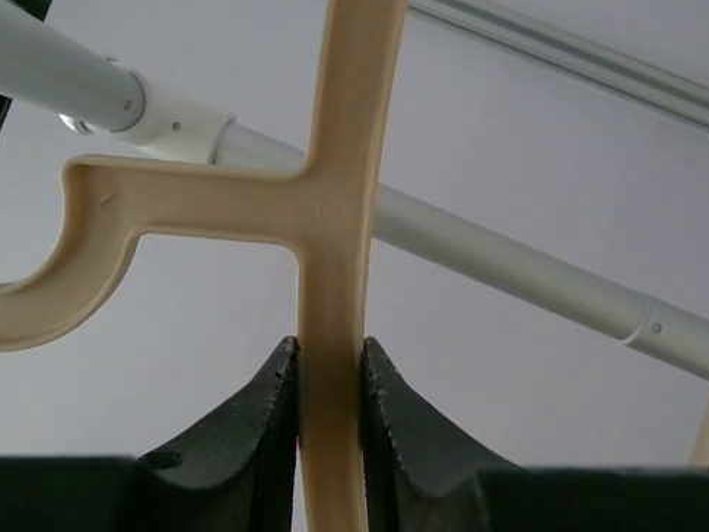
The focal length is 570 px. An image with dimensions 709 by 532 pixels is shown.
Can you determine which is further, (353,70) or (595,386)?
(595,386)

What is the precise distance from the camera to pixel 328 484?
0.448ft

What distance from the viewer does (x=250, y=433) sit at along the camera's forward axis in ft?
0.277

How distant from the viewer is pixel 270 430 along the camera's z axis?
0.087 meters

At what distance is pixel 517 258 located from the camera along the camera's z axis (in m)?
0.219

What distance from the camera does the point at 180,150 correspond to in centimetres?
20.7

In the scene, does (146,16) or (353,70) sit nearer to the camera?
(353,70)

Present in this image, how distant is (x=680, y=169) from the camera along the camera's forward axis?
1.958 ft

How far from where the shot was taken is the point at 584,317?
22.1 centimetres

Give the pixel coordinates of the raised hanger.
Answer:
(349, 60)

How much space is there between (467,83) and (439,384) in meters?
0.318

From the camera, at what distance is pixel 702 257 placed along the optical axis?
0.598 m

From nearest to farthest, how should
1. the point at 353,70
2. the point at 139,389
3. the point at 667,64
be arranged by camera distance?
the point at 353,70
the point at 667,64
the point at 139,389

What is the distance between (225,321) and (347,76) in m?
0.519

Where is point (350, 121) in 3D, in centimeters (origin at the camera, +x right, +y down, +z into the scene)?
(-0.1, -3.1, 12.4)

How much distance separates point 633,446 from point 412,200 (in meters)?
0.521

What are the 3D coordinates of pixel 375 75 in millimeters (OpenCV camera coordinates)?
(4, -41, 122)

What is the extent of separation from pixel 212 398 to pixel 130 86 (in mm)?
481
